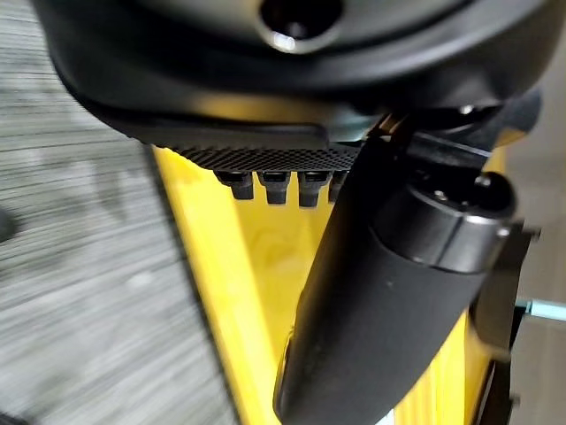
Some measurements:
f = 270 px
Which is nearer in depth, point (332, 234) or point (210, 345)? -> point (332, 234)
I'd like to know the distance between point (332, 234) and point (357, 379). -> 6.3 cm
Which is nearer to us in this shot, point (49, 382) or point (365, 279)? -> point (365, 279)
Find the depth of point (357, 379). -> 11.2 cm
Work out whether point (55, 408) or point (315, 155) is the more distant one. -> point (55, 408)
